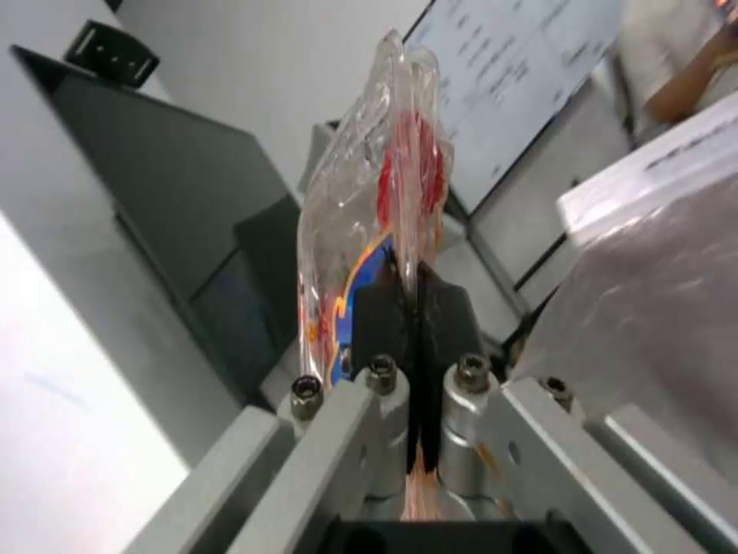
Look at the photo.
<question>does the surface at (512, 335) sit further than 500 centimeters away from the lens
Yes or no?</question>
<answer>no</answer>
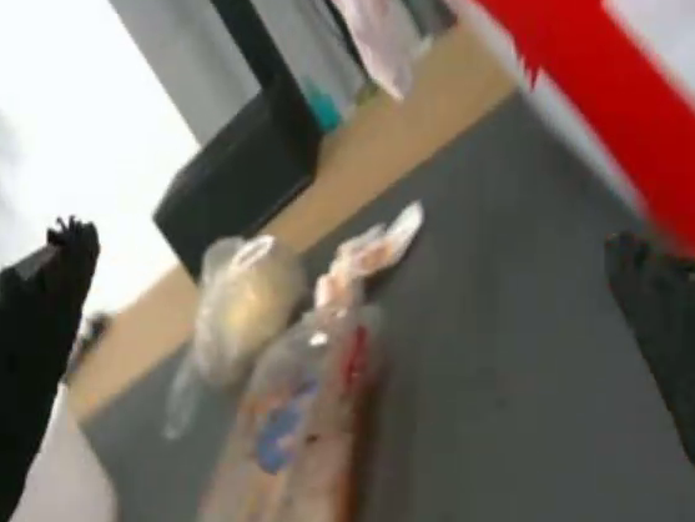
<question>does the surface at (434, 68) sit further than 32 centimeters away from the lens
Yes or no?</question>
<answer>yes</answer>
